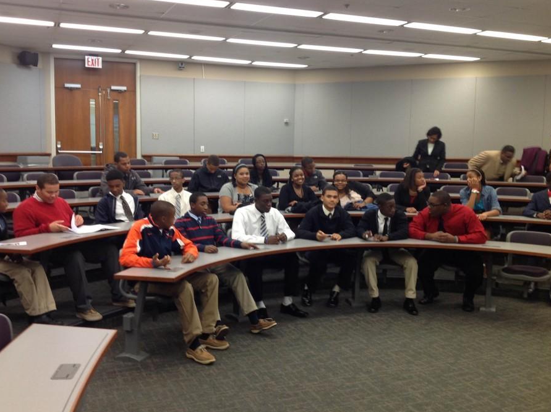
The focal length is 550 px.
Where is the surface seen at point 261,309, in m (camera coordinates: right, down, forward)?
(-0.13, 0.97, 5.15)

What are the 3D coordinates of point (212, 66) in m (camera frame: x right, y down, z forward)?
(-1.63, -3.60, 14.06)

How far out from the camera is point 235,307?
17.9ft

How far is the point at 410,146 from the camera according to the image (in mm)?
13943

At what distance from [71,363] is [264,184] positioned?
20.5 ft

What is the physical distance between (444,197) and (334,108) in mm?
9101

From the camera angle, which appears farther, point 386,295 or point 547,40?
point 547,40

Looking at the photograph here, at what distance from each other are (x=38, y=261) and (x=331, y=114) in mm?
10784

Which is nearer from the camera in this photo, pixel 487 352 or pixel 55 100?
pixel 487 352

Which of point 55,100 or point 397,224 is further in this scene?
point 55,100

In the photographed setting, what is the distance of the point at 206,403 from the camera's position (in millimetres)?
3659

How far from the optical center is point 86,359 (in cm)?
243

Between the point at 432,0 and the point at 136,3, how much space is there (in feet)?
13.3

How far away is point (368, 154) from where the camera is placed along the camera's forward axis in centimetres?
1438

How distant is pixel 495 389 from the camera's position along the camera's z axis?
4004 mm

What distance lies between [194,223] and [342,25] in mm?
5388

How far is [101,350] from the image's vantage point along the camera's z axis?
8.32ft

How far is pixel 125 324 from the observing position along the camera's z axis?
429 cm

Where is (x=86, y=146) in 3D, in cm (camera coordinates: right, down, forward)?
(-456, -143, 1306)

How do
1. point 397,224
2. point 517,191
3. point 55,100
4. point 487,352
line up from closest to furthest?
1. point 487,352
2. point 397,224
3. point 517,191
4. point 55,100

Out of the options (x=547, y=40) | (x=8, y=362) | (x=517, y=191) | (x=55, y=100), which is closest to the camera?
(x=8, y=362)

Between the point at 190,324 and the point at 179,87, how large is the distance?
1039 cm

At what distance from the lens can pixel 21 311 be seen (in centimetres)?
521
